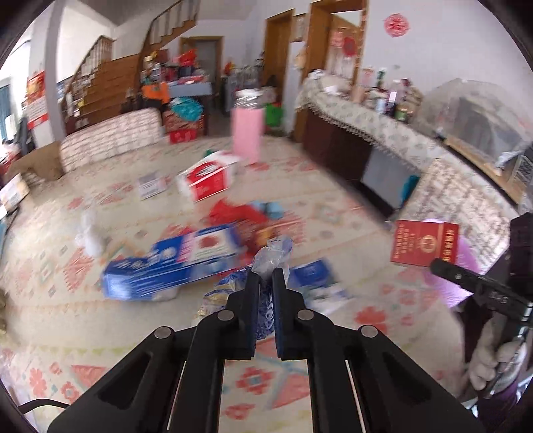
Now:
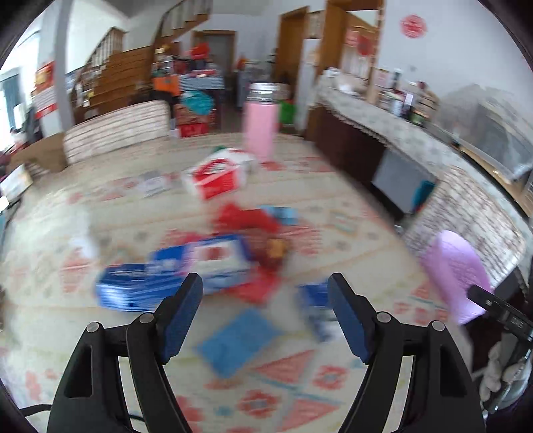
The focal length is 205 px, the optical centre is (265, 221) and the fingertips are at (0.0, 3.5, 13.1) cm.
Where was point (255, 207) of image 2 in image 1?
[244, 203]
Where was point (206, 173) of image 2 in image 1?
[198, 175]
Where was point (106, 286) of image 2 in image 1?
[112, 276]
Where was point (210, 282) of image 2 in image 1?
[204, 266]
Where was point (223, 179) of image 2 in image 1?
[214, 179]
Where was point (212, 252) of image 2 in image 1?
[206, 241]
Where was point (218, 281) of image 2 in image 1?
[211, 265]
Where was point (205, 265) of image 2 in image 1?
[200, 252]
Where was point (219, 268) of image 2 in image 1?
[212, 254]
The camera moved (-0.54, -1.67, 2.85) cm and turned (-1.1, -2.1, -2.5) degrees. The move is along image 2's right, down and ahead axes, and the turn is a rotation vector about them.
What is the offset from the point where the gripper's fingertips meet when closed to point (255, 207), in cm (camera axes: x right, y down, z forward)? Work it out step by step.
In image 1: (244, 203)
Lens distortion: small
Corrected for the turn = (244, 203) rotated by (1.1, 2.1, 2.5) degrees = (252, 198)
Parallax in y = 198 − 207 = -9 px, too small to triangulate
Depth by eye ≈ 35.2 cm
Right of the camera = (x − centre x) × depth / focal length = (255 − 265) × 35.2 / 205 = -1.7 cm
Down from the camera = (y − centre y) × depth / focal length = (207 − 221) × 35.2 / 205 = -2.4 cm
From the fingertips = (right, down, depth) − fingertips = (-1.7, -2.4, 35.2) − (0.0, 3.5, 13.1) = (-1.7, -5.9, 22.1) cm
Is that point where the fingertips would close? no
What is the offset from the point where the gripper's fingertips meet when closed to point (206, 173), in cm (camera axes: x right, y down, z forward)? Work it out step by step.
In image 1: (198, 175)
Lens distortion: small
Corrected for the turn = (198, 175) rotated by (1.1, 2.1, 2.5) degrees = (208, 169)
Parallax in y = 169 − 173 = -4 px, too small to triangulate
Depth by eye ≈ 33.0 cm
Right of the camera ≈ -10.1 cm
Down from the camera ≈ -8.1 cm
From the fingertips = (right, down, depth) − fingertips = (-10.1, -8.1, 33.0) − (0.0, 3.5, 13.1) = (-10.1, -11.6, 19.9) cm
Is that point where the fingertips would close? no
